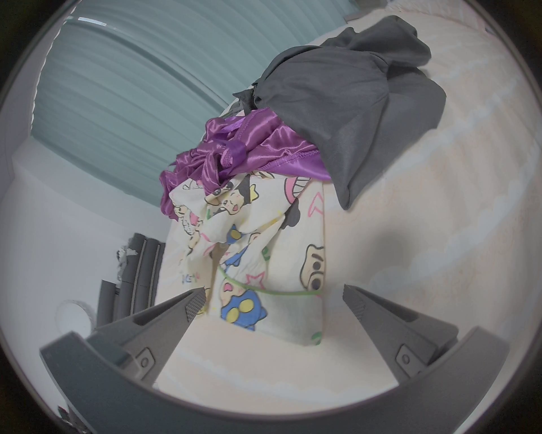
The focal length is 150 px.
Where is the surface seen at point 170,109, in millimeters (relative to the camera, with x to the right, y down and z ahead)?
(-873, -932, 929)

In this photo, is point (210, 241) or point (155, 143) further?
point (155, 143)

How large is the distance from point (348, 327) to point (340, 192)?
9.1 centimetres

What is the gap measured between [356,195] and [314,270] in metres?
0.063

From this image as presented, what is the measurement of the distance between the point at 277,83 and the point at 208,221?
160mm

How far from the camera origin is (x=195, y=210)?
0.513 ft

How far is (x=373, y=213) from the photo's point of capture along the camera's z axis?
92 millimetres

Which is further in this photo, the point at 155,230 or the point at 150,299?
the point at 155,230

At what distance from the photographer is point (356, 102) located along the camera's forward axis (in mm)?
76

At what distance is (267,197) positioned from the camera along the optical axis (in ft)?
0.423

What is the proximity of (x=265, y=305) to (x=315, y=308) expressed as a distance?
0.042m

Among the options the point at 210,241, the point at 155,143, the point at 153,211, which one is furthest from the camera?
the point at 153,211

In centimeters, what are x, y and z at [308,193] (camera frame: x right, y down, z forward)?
(3.4, -2.1, 12.6)

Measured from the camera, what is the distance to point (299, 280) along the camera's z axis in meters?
0.104

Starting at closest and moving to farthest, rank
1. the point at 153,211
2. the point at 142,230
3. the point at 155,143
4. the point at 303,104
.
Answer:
the point at 303,104 < the point at 155,143 < the point at 142,230 < the point at 153,211

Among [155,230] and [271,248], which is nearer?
[271,248]

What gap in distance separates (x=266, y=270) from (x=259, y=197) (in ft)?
0.215

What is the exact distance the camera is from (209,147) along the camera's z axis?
0.170 meters

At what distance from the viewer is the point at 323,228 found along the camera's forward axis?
0.110 meters

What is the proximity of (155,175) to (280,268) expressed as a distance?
6.328ft

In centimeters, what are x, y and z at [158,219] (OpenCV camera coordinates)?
(-151.6, 3.4, 167.3)

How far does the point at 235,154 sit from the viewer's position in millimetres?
136

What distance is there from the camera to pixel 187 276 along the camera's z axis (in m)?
0.156
